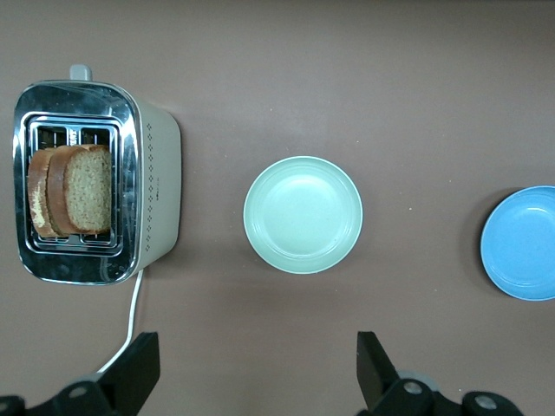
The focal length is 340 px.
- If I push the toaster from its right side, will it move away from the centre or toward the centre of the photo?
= away from the centre
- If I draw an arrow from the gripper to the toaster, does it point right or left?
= left
